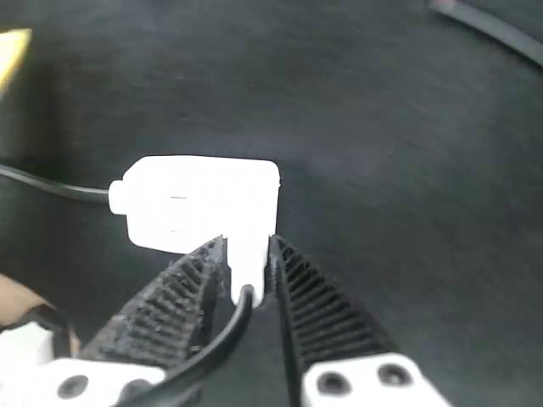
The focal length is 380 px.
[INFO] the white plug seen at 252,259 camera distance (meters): 0.127
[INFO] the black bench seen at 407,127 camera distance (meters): 0.126
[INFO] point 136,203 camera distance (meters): 0.129
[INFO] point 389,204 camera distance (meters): 0.135
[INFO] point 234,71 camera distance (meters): 0.124
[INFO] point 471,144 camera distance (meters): 0.126
